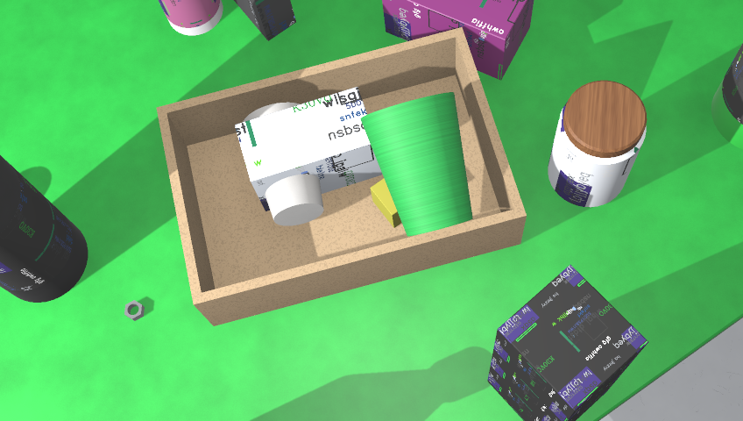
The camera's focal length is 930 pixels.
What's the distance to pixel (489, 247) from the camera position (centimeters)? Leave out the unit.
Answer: 87
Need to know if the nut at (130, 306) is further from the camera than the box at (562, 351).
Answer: Yes.
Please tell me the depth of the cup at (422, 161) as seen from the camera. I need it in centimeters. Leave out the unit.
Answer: 79
